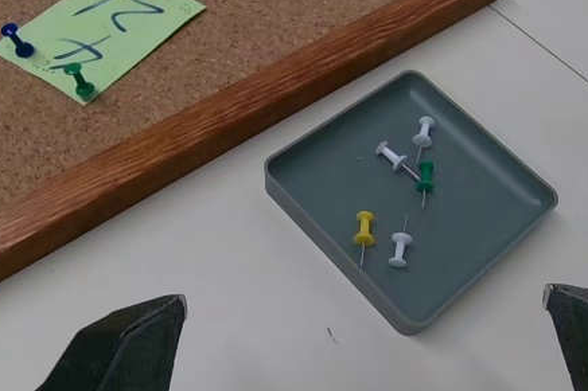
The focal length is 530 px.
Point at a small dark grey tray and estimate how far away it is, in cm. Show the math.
Position in the image: (487, 202)
Edge pixels: (339, 114), (485, 270)
Size in the image = sqrt((485 - 339)^2 + (270 - 114)^2) = 214 px
Physical size ≈ 8.9 cm
Distance from the camera = focal length * physical size / size in the image = 530 * 8.9 / 214 = 22.0 cm
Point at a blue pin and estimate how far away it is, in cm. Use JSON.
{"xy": [23, 50], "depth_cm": 21.7}
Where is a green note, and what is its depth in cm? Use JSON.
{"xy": [106, 24], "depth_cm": 23.1}
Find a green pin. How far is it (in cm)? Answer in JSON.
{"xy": [74, 70], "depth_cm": 20.0}
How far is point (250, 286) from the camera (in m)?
0.20
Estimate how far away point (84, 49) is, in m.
0.22
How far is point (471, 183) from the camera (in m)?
0.23
